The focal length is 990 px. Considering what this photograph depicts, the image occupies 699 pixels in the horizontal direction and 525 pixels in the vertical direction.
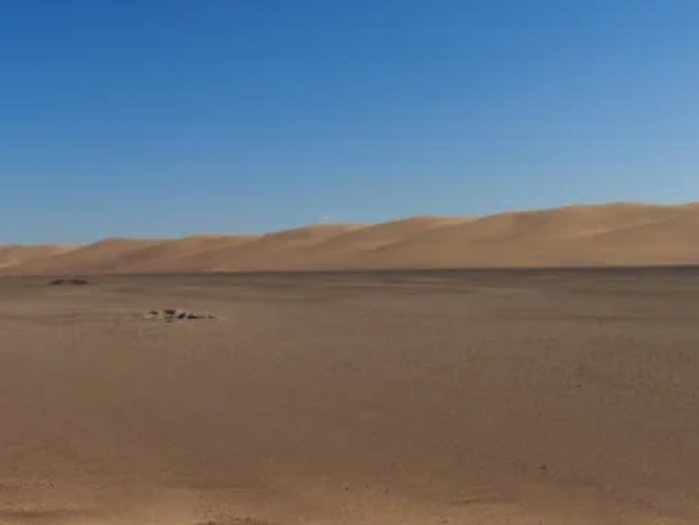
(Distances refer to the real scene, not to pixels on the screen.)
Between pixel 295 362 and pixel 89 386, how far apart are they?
136 inches

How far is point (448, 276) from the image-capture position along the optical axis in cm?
4452

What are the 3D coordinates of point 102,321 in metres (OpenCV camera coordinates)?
(-6.09, 1.46, 24.15)

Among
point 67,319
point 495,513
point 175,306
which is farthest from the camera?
point 175,306

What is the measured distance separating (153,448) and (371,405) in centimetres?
313

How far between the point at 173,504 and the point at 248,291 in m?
29.5

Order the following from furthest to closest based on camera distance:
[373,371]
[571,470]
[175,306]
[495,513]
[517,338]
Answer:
[175,306] → [517,338] → [373,371] → [571,470] → [495,513]

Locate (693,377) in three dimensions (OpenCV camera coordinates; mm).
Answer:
(4573, 1537, 13390)

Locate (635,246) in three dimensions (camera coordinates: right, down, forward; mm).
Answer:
(17106, -942, 60297)

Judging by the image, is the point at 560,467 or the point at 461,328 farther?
the point at 461,328

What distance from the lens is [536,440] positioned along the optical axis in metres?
10.1

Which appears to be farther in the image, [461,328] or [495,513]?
[461,328]

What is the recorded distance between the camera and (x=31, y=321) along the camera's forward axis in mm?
24562

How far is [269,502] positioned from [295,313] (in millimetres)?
17802

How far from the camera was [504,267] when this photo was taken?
52.9 meters

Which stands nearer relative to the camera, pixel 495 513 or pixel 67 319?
pixel 495 513

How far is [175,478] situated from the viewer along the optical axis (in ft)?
28.7

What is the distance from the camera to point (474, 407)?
1182 cm

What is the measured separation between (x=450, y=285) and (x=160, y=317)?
15.7 meters

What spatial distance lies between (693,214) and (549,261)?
72.8 ft

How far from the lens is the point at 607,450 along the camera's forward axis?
965 centimetres

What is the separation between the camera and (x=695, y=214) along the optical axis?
7361 centimetres

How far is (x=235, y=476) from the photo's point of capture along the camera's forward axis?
884 centimetres
